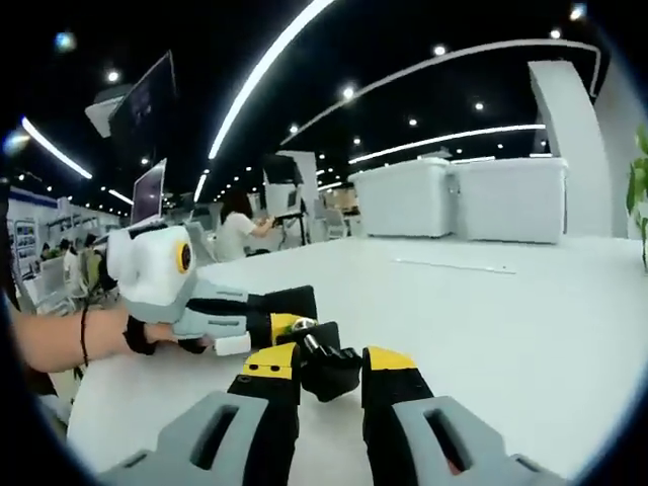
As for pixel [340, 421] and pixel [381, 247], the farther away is pixel [381, 247].
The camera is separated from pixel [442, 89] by 256.5 centimetres.
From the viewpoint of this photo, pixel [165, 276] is 12.0 centimetres away.
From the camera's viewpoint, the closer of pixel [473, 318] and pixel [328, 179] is pixel [473, 318].
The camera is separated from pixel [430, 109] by 326.1 centimetres.
